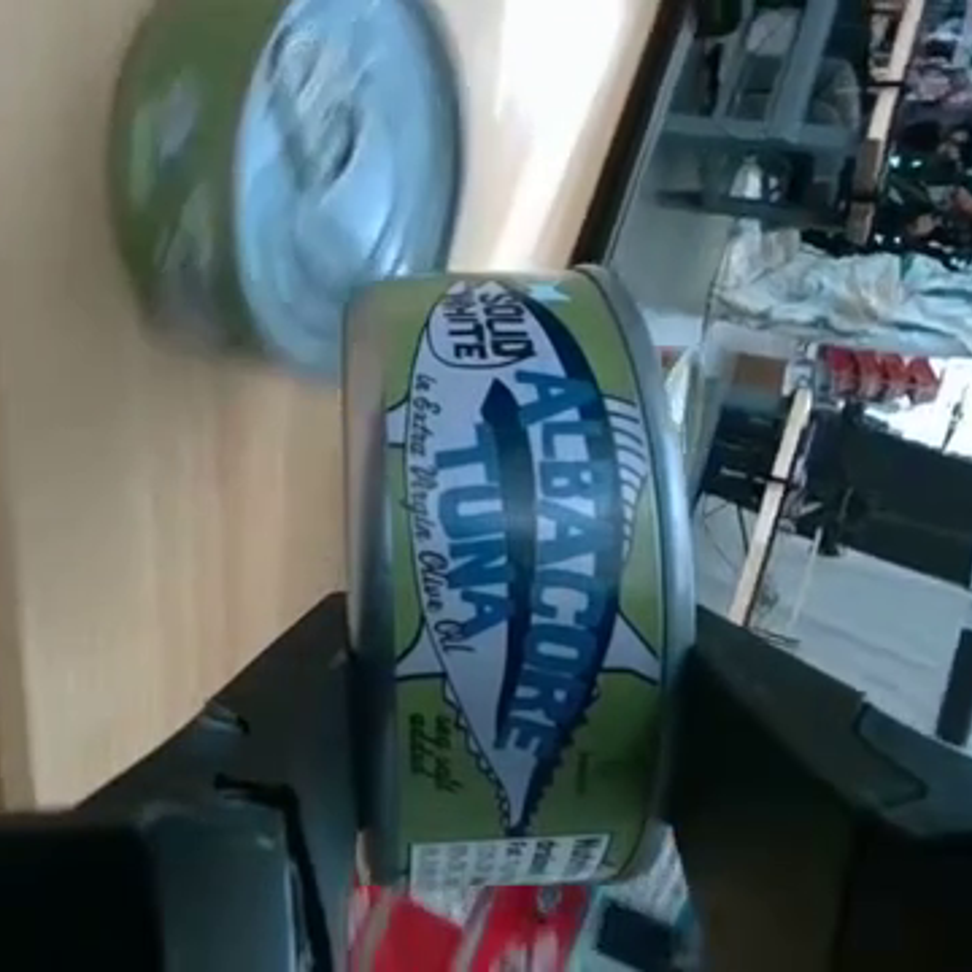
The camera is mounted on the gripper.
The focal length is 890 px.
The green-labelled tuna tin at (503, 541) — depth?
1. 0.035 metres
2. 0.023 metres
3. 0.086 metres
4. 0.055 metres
3

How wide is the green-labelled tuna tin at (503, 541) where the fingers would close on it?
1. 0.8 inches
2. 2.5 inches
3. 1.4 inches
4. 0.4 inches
3

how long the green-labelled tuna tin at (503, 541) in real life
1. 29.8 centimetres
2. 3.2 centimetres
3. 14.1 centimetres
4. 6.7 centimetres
4

